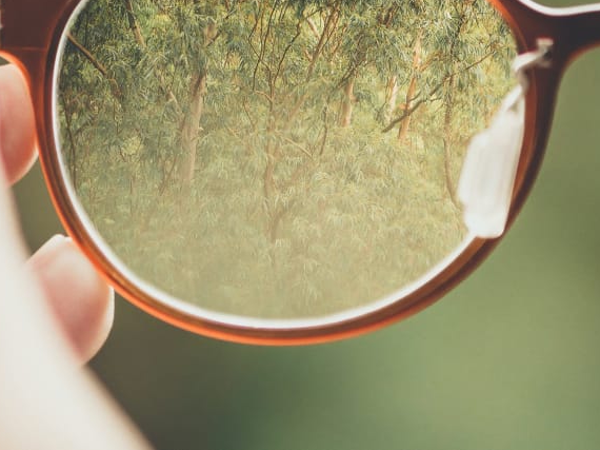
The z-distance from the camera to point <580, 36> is 0.091m.
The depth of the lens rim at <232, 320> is 0.099m.
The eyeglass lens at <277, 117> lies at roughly 0.099m from the camera.
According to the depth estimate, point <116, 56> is 0.097m from the camera.
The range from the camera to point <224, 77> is 0.098m.
